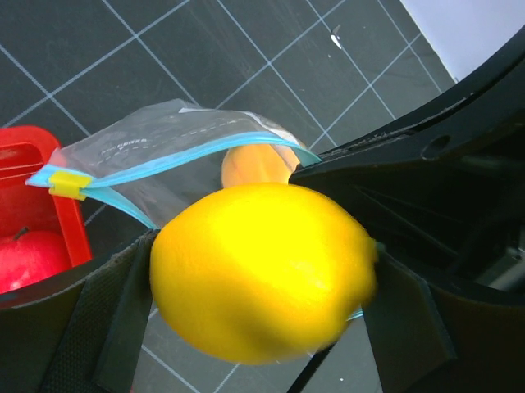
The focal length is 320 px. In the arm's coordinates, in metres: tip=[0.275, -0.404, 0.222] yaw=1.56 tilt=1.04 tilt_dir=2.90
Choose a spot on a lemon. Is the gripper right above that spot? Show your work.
Lemon: at (261, 272)
Where the gripper would land: (256, 237)
Gap right in the image ~ -0.016 m
Gap up in the image ~ -0.010 m
Image right, in the arm's axes = (cos(yaw), sin(yaw)) = (cos(1.56), sin(1.56)) = (0.011, 1.000)
Image up, in the arm's axes = (-sin(yaw), cos(yaw)) = (-1.000, 0.011)
Move = gap right * image right + gap up * image up = -0.016 * (0.011, 1.000) + (-0.010) * (-1.000, 0.011) = (0.010, -0.016) m
Target = tip + move = (0.275, -0.404) + (0.010, -0.016) = (0.285, -0.420) m
Distance to move = sqrt(0.010**2 + (-0.016)**2) = 0.019 m
Lined up (within 0.02 m)? 0.019 < 0.02, so yes
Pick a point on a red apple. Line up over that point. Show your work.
Red apple: at (35, 255)
Where the gripper would land: (256, 237)
Gap right in the image ~ -0.120 m
Gap up in the image ~ -0.013 m
Image right, in the arm's axes = (cos(yaw), sin(yaw)) = (cos(1.56), sin(1.56)) = (0.011, 1.000)
Image up, in the arm's axes = (-sin(yaw), cos(yaw)) = (-1.000, 0.011)
Move = gap right * image right + gap up * image up = -0.120 * (0.011, 1.000) + (-0.013) * (-1.000, 0.011) = (0.012, -0.120) m
Target = tip + move = (0.275, -0.404) + (0.012, -0.120) = (0.287, -0.524) m
Distance to move = sqrt(0.012**2 + (-0.120)**2) = 0.121 m
Already lined up (within 0.02 m)? 0.121 >= 0.02, so no
